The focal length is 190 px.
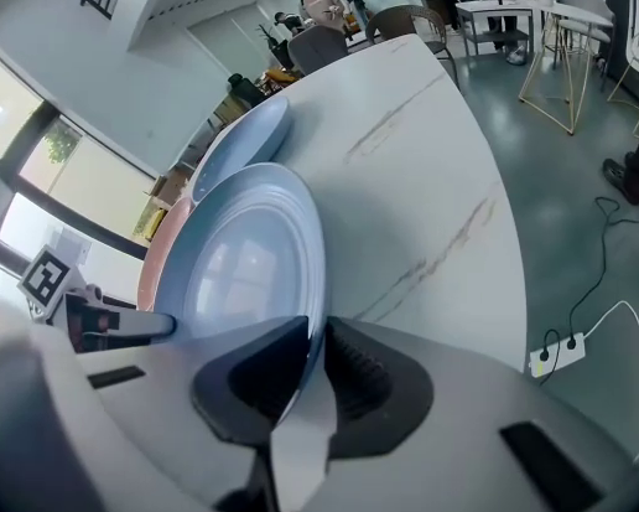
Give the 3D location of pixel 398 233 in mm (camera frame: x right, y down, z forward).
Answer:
(54, -14, 123)

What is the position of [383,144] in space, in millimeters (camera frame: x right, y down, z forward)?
(62, -105, 153)

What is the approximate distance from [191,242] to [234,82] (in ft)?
12.759

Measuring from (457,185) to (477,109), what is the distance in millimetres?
1527

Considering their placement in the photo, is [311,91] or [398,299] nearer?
[398,299]

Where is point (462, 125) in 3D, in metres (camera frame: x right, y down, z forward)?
(0.124, -0.107, 0.112)

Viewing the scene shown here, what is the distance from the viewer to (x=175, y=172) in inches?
68.73

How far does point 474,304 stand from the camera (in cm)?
8.5

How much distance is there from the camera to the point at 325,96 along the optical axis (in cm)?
24.8

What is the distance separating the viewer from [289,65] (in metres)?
3.047

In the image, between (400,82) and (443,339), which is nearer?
(443,339)

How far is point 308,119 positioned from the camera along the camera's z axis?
24.3cm

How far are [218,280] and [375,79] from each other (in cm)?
32.9

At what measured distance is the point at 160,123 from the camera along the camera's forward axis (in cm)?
164.3

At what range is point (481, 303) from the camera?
84 mm

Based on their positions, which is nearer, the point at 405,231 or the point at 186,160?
the point at 405,231

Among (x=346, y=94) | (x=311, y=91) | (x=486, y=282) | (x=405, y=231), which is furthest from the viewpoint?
(x=311, y=91)

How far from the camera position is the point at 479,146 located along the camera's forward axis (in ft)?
0.333

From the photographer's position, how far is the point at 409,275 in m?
0.110

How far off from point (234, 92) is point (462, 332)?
4.070m

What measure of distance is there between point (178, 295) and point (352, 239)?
0.176 metres

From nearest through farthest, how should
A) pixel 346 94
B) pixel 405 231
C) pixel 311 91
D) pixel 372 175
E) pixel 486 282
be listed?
pixel 486 282
pixel 405 231
pixel 372 175
pixel 346 94
pixel 311 91

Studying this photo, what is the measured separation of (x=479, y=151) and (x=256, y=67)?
519.9 centimetres
